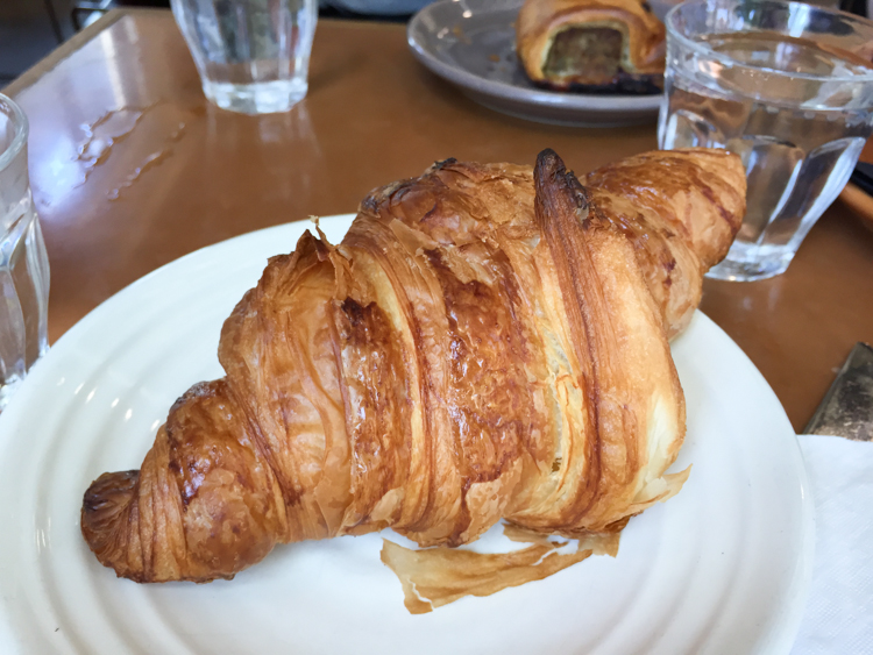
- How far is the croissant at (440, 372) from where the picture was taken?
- Approx. 0.191 m
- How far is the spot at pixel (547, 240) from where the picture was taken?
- Approx. 0.198 m
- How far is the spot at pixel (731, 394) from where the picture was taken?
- Approx. 0.228 m
